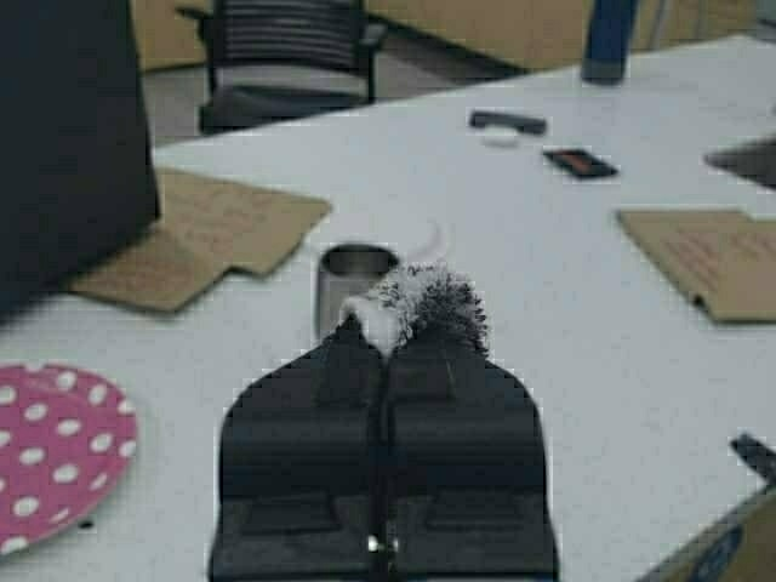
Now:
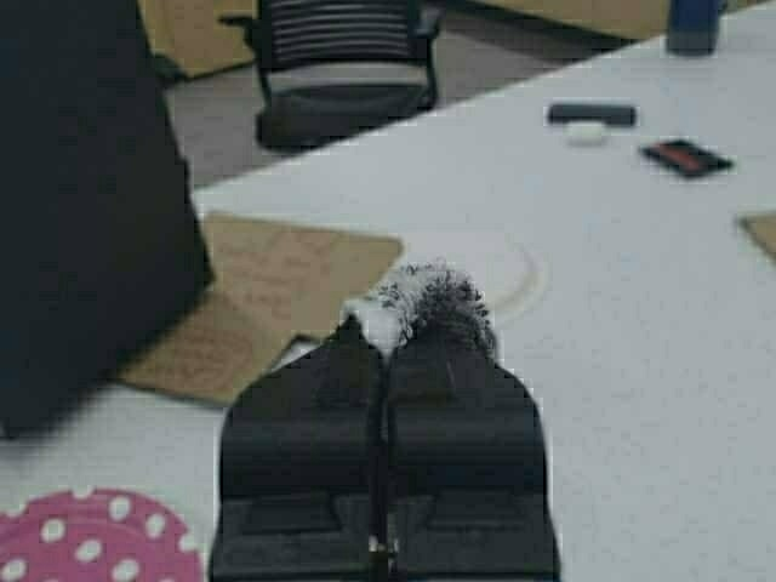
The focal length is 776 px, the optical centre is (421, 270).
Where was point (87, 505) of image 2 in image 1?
[39, 376]
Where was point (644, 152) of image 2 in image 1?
[547, 155]
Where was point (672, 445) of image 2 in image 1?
[535, 369]
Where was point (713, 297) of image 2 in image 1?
[586, 269]
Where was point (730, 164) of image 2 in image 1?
[615, 171]
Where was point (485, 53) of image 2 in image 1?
[426, 79]
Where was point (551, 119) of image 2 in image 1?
[472, 123]
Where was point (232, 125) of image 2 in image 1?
[173, 119]
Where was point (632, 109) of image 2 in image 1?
[543, 122]
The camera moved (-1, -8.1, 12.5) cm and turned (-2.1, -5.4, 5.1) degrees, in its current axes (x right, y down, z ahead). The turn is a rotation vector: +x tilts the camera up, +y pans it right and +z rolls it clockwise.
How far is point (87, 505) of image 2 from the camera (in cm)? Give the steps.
In image 1: (39, 376)
Lens distortion: small
Without the rotation = (39, 376) rotated by (2.1, 5.4, -5.1) degrees = (137, 372)
Parallax in y = 372 − 505 = -133 px
Pixels from centre = 372 − 270 = 102 px
Depth = (focal length × move down − pixels from centre × move ahead) ÷ parallax = (776 × (-8.1) − 102 × 12.5) ÷ (-133) = (-6285.6 − 1275) ÷ (-133) = -7560.6 ÷ (-133) = 56.8 cm
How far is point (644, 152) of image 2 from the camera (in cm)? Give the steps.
In image 1: (547, 155)
Lens distortion: small
Without the rotation = (547, 155) rotated by (2.1, 5.4, -5.1) degrees = (612, 109)
Parallax in y = 109 − 152 = -43 px
Pixels from centre = 109 − 270 = -161 px
Depth = (focal length × move down − pixels from centre × move ahead) ÷ parallax = (776 × (-8.1) − (-161) × 12.5) ÷ (-43) = (-6285.6 − (-2012.5)) ÷ (-43) = -4273.1 ÷ (-43) = 99.4 cm
